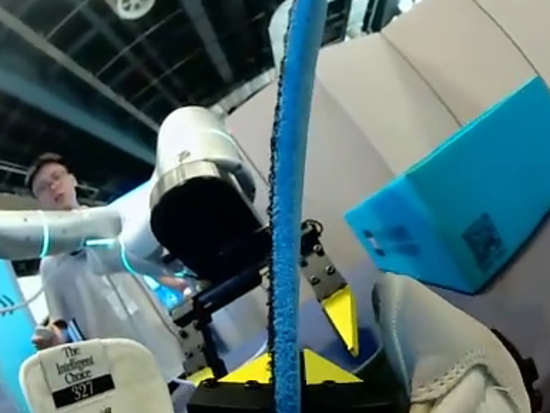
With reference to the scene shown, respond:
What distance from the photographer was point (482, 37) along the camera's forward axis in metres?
1.55

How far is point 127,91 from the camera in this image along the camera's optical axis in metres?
4.70

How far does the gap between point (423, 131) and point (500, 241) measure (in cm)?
181.2

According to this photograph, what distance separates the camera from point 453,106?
1.86 m

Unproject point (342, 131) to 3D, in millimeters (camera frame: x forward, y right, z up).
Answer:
(1782, 410, 468)

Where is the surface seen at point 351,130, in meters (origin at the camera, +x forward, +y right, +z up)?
(1.765, 0.460, 0.476)

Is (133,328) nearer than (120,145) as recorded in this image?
Yes

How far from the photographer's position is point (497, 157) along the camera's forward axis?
257mm

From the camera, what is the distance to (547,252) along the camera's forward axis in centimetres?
19.4

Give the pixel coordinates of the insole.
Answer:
(294,147)

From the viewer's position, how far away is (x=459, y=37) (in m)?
1.66

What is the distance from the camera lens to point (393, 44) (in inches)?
78.52

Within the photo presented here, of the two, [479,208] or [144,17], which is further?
[144,17]

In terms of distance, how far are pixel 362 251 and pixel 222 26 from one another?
470.8cm

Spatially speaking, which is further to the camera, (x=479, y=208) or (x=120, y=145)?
(x=120, y=145)

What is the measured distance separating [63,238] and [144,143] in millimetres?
5829

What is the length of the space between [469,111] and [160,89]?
513.6 centimetres

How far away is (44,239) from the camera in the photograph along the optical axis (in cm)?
50.9
